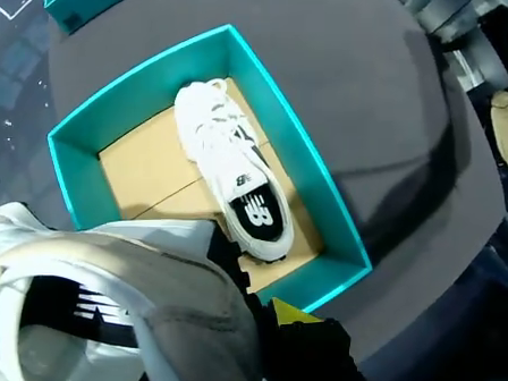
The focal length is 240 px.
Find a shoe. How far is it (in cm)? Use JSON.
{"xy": [218, 138], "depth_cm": 29.7}
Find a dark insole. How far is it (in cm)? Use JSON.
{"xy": [259, 213], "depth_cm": 33.9}
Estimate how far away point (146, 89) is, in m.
0.289
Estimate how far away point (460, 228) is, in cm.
44.0
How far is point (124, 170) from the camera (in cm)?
36.6
